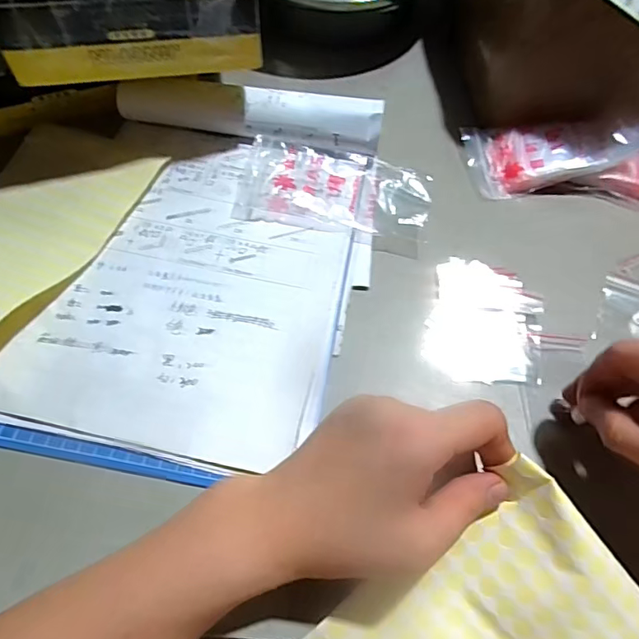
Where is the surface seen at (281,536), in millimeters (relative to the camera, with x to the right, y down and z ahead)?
(-17, 96, 221)

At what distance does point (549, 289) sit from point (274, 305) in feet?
0.661

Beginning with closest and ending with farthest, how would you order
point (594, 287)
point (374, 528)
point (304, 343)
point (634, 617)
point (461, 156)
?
point (374, 528) → point (634, 617) → point (304, 343) → point (594, 287) → point (461, 156)

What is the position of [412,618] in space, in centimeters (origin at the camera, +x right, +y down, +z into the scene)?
(4.7, 15.0, 25.2)

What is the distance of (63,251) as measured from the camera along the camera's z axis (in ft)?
1.163

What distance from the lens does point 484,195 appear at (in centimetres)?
41.7

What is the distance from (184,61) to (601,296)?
1.147ft

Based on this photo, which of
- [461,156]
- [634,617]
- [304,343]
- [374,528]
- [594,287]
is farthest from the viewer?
[461,156]

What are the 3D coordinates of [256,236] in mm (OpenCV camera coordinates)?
(-48, -63, 379)

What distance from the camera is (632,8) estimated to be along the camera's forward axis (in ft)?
1.141

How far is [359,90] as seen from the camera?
0.493 m

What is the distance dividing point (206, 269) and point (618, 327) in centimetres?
30.3

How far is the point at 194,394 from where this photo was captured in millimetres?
314

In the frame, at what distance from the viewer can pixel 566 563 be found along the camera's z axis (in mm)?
250

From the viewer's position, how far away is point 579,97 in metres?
0.453

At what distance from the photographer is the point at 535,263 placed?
1.232ft

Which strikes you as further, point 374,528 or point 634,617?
point 634,617

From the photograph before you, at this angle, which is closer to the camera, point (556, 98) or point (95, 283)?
point (95, 283)

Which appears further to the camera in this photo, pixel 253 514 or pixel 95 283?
pixel 95 283

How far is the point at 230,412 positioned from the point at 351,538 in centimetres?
11.9

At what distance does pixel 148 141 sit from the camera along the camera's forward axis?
42.0 cm

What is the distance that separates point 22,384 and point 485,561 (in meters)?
0.291

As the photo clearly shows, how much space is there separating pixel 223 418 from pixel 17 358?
14.1cm
